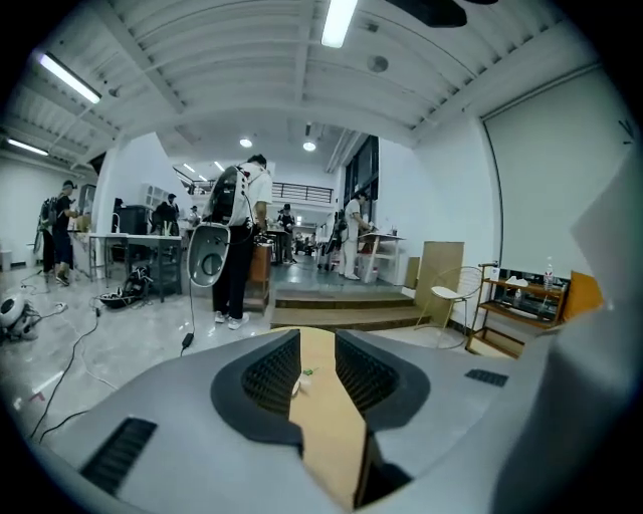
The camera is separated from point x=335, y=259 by 3.24 m.
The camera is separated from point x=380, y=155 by 3.18 m.
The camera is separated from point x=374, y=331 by 1.38 m.
